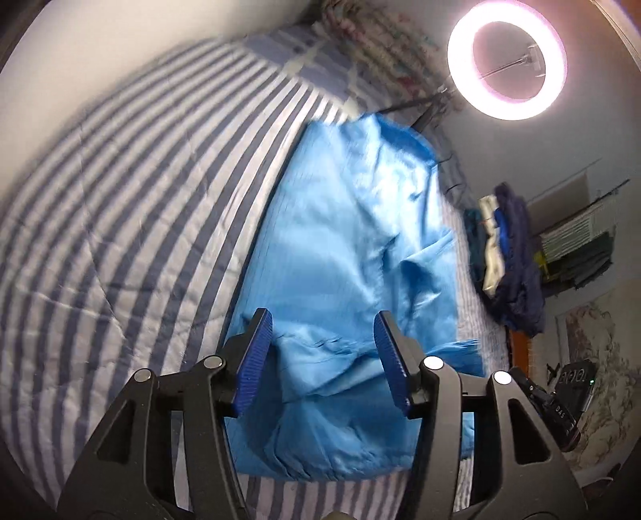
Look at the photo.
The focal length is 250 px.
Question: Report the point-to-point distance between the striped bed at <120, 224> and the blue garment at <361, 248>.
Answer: Approx. 232 millimetres

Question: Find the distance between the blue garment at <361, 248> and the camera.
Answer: Approx. 265 millimetres

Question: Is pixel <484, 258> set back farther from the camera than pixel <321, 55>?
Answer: No

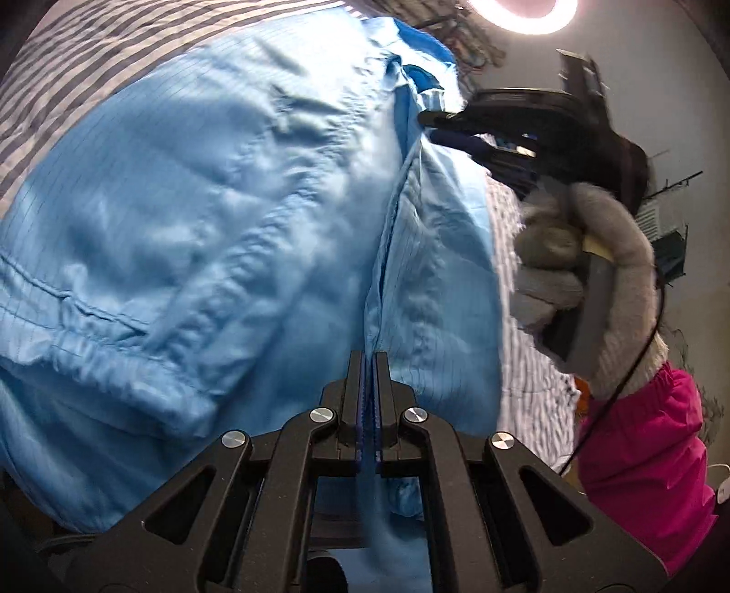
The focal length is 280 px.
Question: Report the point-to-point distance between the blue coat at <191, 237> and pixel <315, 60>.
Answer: Approx. 223 millimetres

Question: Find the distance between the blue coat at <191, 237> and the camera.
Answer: Approx. 109 millimetres

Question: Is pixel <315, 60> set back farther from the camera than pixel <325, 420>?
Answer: Yes

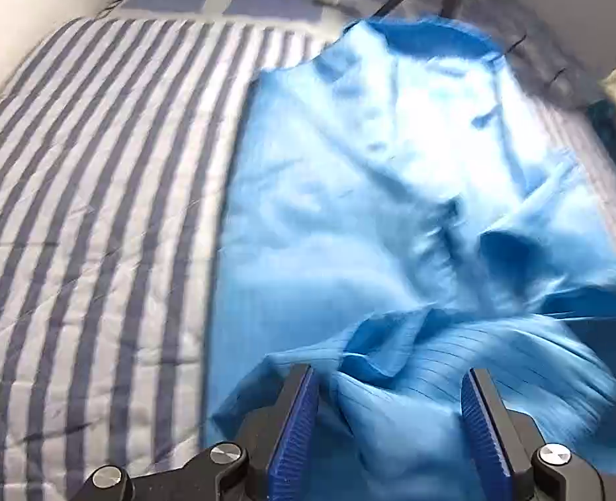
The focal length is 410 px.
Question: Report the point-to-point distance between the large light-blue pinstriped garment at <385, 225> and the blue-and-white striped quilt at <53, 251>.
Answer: Approx. 206 millimetres

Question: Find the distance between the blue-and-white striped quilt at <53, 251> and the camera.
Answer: Approx. 213 millimetres

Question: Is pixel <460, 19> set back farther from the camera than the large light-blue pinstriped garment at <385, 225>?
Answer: Yes

